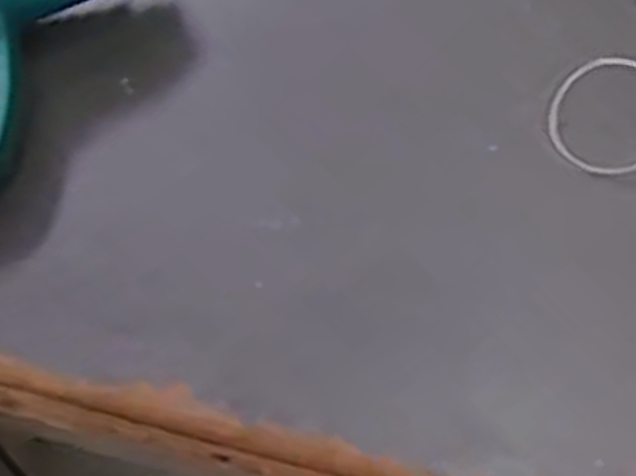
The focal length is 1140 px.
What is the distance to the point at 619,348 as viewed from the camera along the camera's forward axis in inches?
28.77

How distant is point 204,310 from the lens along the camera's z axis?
71.4 centimetres

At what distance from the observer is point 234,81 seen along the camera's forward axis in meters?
0.803

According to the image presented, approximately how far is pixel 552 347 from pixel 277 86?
0.885 feet

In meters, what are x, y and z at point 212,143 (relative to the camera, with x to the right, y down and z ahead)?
(-0.075, -0.068, 0.816)

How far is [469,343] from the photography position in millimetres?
732

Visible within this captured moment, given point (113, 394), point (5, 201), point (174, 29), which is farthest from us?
point (174, 29)

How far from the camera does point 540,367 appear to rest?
0.734 metres

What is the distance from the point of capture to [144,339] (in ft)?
2.326

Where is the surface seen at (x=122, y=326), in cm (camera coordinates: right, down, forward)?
(-12.0, 5.4, 70.8)

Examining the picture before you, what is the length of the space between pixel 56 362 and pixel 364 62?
0.304m

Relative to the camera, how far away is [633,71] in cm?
74.7

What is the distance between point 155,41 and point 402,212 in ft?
0.750

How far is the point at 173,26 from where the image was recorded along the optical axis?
0.817 metres

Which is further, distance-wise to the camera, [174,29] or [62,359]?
[174,29]

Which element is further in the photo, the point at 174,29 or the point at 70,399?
the point at 174,29

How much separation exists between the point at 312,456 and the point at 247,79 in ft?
0.931

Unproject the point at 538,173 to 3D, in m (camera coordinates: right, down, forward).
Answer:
(0.141, -0.042, 0.730)

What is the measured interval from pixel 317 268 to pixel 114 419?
0.154 m

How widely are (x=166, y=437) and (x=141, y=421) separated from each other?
0.020 meters

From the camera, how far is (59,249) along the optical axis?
72.3cm

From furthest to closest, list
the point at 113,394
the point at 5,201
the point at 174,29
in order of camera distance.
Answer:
1. the point at 174,29
2. the point at 5,201
3. the point at 113,394

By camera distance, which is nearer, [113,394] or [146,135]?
[113,394]
